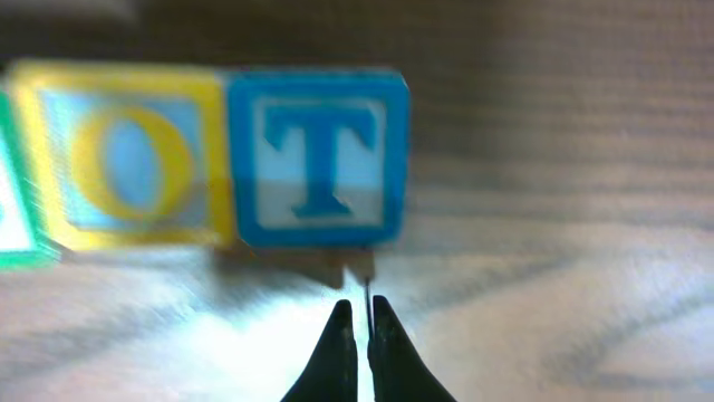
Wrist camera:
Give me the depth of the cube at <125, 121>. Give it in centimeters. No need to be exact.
The camera is 6 centimeters from the cube at <125, 121>.

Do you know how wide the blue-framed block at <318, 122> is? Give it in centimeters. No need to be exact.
It's about 3 centimeters across.

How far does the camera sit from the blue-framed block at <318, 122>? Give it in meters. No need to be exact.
The blue-framed block at <318, 122> sits about 0.06 meters away.

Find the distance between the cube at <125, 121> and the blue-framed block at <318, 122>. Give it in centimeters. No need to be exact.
3 centimeters

